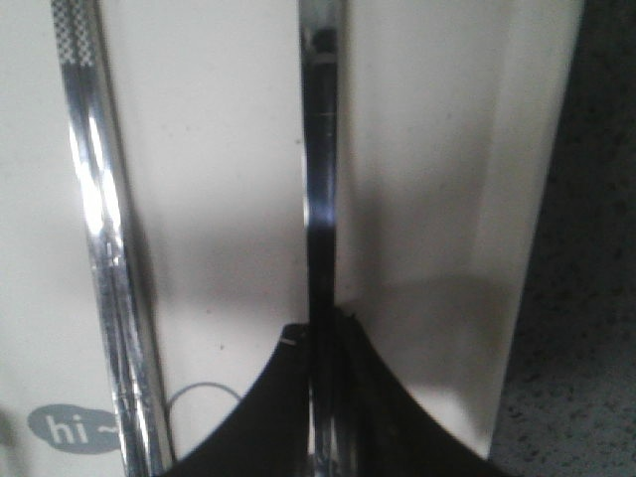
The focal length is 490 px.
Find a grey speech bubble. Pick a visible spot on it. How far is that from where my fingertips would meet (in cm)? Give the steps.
Where the fingertips would meet: pixel (327, 361), depth ≈ 11.7 cm
Grey speech bubble: pixel (73, 430), depth ≈ 14.6 cm
Ahead = object depth - fingertip depth = 14.6 - 11.7 = 2.9 cm
Right of the fingertips ≈ -7.4 cm
Down from the fingertips ≈ 2.8 cm
Distance = √(ahead² + right² + down²) = √(2.9² + (-7.4)² + 2.8²) = 8.4 cm
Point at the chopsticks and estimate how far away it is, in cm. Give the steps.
Position in the image: (104, 258)
Edge pixels: (87, 240), (133, 233)
Apparent size = √((133 - 87)² + (240 - 233)²) = 47 px
True size ≈ 1.2 cm
Depth = focal length · true size / apparent size = 490 · 1.2 / 47 = 12.5 cm
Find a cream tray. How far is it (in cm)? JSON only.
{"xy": [220, 149], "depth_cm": 11.4}
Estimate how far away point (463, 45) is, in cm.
10.2
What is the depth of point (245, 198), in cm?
11.7
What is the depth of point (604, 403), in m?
0.129
